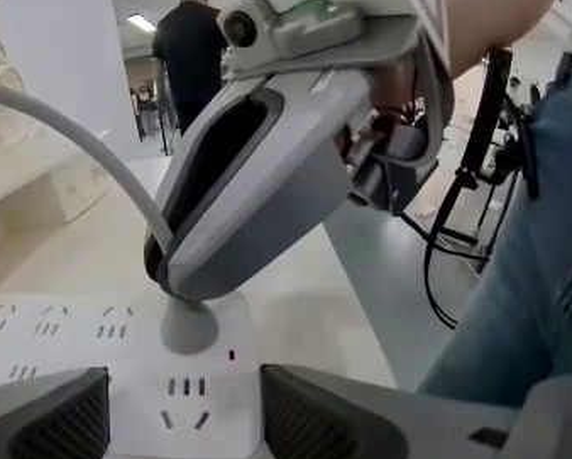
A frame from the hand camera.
Prompt: Please verify whether the lens is less than 15 centimetres from the strip seen at (66, 339). Return JSON.
Response: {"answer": true}

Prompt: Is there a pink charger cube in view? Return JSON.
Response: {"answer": false}

